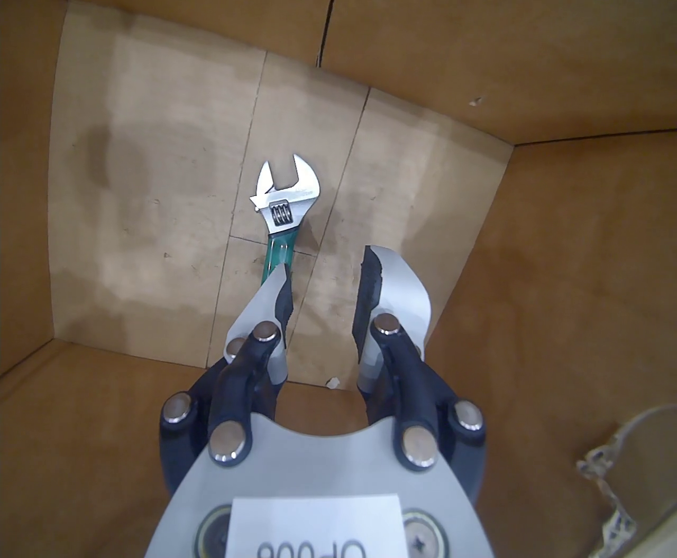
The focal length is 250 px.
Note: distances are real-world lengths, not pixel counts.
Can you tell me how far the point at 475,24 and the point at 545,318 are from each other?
5.17 inches

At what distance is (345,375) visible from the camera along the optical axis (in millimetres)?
216

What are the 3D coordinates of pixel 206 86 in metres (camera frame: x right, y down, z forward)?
(-0.070, -0.101, 0.135)

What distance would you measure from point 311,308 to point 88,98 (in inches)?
7.18

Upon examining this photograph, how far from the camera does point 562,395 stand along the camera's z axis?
4.20 inches

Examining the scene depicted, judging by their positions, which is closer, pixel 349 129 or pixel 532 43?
pixel 532 43

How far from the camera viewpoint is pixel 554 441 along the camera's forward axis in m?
0.105

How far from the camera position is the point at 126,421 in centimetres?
14.2

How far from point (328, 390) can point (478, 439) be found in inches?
6.79

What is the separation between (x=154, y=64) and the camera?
0.420 ft

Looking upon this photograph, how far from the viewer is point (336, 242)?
174mm

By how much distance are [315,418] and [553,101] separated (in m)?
0.232

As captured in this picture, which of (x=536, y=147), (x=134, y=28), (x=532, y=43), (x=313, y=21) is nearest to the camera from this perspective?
(x=532, y=43)

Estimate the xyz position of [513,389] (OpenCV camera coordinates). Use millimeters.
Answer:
(99, 66, 131)

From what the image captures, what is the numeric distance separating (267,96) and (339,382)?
21.5 cm

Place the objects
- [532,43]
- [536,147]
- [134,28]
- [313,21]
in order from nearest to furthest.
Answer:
[532,43]
[313,21]
[134,28]
[536,147]

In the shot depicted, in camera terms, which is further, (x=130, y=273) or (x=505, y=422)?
(x=130, y=273)

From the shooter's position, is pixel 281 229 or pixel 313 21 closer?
pixel 313 21

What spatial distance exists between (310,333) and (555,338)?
0.150 metres

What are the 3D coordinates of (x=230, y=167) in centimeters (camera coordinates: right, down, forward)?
(-6.1, -6.1, 15.1)

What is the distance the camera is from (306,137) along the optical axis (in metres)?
0.151

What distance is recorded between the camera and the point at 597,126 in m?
0.104

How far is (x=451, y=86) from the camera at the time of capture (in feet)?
0.387
